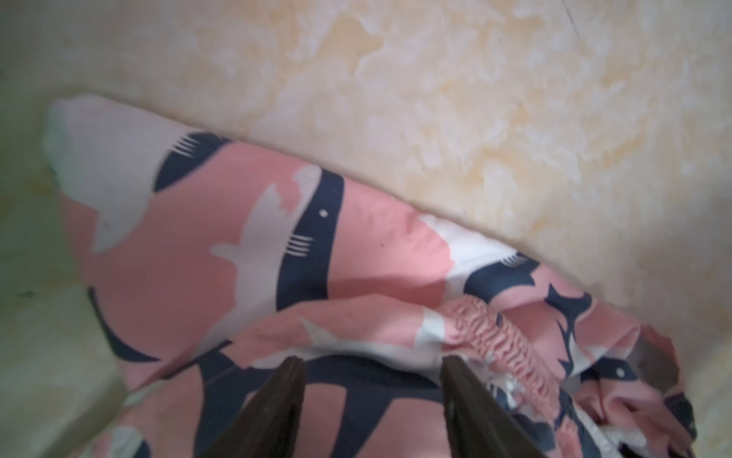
Query: Should the end effector go left or right so it's aligned with the shorts located at 237,237?
a. right
b. left
Result: b. left
Query: The shorts located at 237,237: how far above or below the gripper axis, as the wrist camera sees it?
a. down by 0.028 metres
b. up by 0.028 metres
Result: b. up by 0.028 metres
Query: Along the gripper's pointing direction, how far is the fingertip plane from the shorts located at 237,237?
a. 0.091 metres
b. 0.044 metres
c. 0.187 metres
Result: b. 0.044 metres
